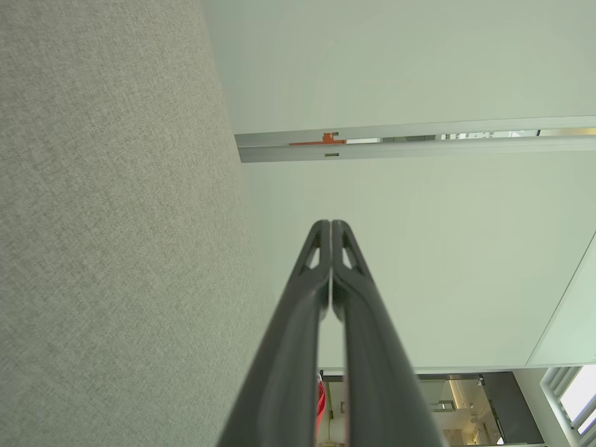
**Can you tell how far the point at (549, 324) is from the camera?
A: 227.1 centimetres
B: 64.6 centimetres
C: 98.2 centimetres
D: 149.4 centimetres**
C

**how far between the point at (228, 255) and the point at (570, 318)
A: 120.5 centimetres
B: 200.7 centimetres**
A

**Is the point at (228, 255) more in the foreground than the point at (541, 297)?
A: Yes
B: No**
A

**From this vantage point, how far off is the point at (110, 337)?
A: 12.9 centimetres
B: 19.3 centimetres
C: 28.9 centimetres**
B

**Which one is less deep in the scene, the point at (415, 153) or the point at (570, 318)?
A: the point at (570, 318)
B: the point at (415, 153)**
B

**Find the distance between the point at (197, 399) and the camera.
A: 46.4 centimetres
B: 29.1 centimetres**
B

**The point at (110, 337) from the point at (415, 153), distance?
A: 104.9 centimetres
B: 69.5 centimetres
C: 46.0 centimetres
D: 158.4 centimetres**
B

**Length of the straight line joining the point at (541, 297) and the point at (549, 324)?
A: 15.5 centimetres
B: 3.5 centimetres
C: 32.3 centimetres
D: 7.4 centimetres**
A

